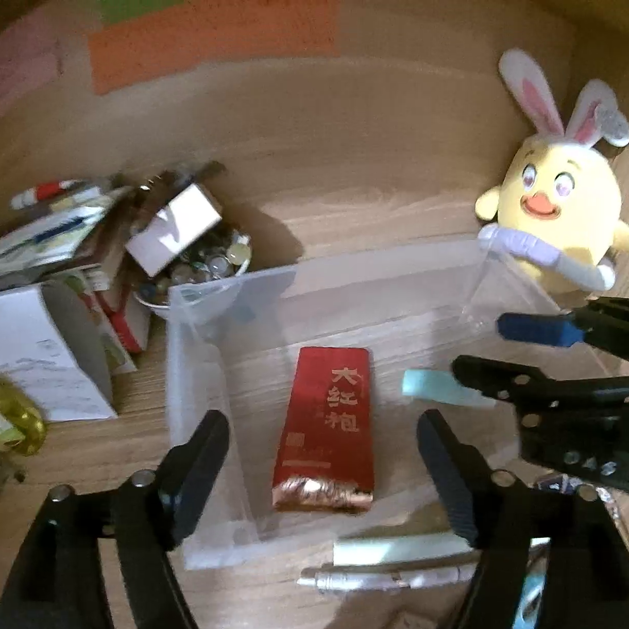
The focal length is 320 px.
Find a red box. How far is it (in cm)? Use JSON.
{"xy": [325, 449], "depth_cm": 17.5}
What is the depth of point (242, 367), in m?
0.241
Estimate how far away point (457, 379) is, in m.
0.161
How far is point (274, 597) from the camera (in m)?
0.135
